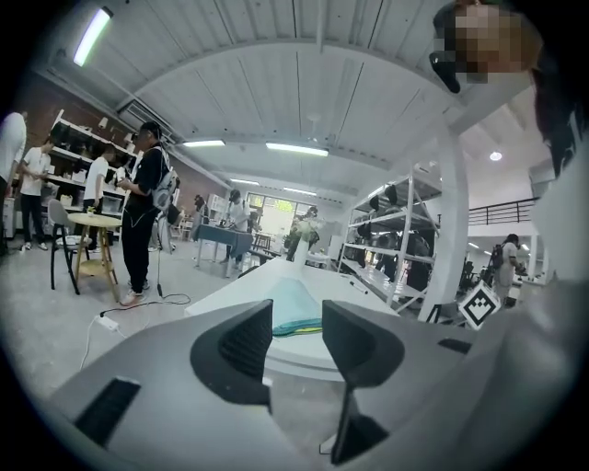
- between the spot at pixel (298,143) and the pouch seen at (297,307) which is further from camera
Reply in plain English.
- Between the spot at pixel (298,143) and the pouch seen at (297,307), the more distant from the lens is the spot at pixel (298,143).
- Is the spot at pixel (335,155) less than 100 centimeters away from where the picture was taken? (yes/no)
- no
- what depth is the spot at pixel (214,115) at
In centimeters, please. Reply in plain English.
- The distance between the lens and the spot at pixel (214,115) is 197.1 centimeters.
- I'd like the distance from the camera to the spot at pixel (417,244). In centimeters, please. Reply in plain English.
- Along the camera's viewing axis, the spot at pixel (417,244) is 123.0 centimeters out.
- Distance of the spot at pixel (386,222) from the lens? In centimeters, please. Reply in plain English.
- Seen from the camera, the spot at pixel (386,222) lies at a depth of 176.6 centimeters.
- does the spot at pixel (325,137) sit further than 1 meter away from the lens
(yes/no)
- yes
